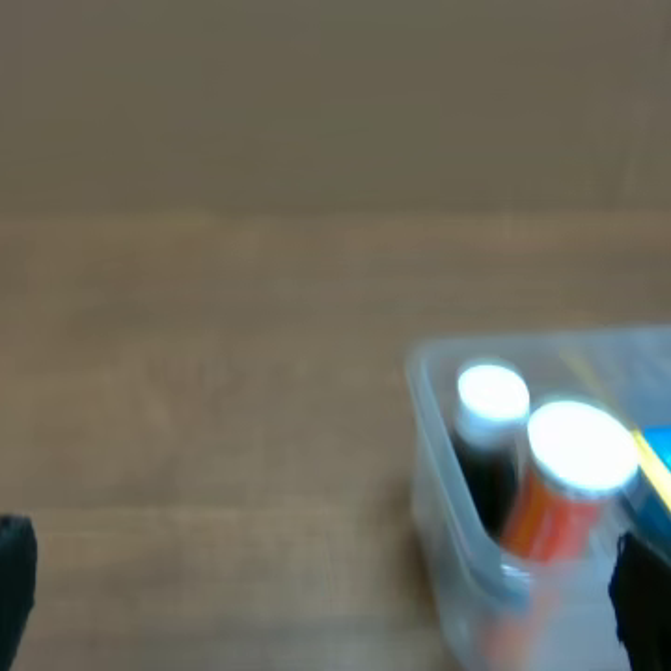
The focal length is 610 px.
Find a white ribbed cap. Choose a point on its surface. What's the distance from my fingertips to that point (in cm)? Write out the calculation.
Where the fingertips would meet: at (317, 551), depth: about 9.5 cm
White ribbed cap: at (492, 390), depth: about 24.6 cm
Forward = object depth - fingertip depth = 24.6 - 9.5 = 15.1 cm
Right of the fingertips: about 7.0 cm
Down from the fingertips: about -1.2 cm
Straight-line distance = sqrt(forward^2 + right^2 + down^2) = sqrt(15.1^2 + 7.0^2 + (-1.2)^2) = 16.7 cm
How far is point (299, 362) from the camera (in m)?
0.44
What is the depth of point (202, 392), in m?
0.41
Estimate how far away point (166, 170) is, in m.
0.60
